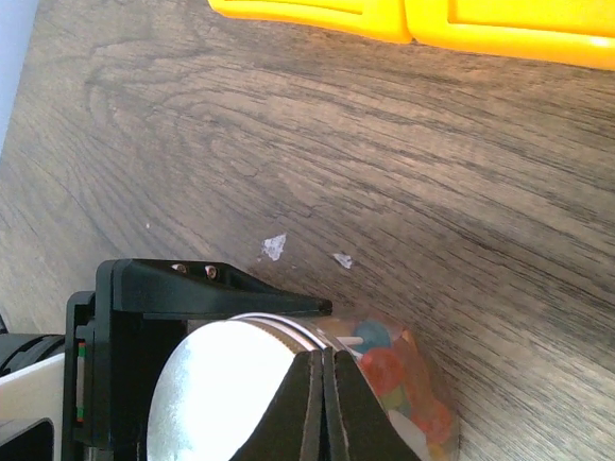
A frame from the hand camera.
**nearer the camera? the spot at pixel (164, 211) or the spot at pixel (121, 454)**
The spot at pixel (121, 454).

**How far does the spot at pixel (588, 245) lie from the point of view of this shot? Roughly is fine.**
About 12 cm.

**Of the two, the spot at pixel (163, 28) and the spot at pixel (115, 426), which one is farther back?**
The spot at pixel (163, 28).

**In terms of distance from the camera, does the spot at pixel (446, 102) exceed the spot at pixel (332, 83)?**
No.

**How far is the spot at pixel (163, 28) located from the spot at pixel (446, 102)? Roughly is fine.**
About 24 cm.

